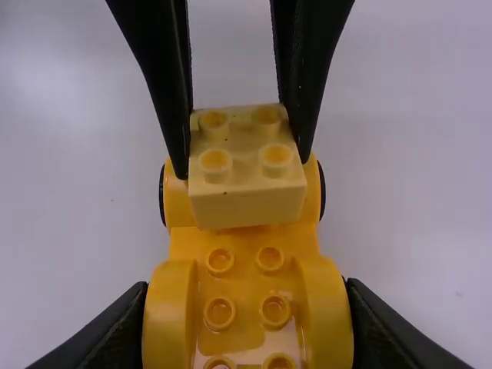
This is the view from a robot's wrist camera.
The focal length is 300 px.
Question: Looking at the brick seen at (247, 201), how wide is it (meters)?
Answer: It's about 0.032 meters across.

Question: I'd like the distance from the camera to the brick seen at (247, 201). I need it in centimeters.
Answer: About 8.4 centimeters.

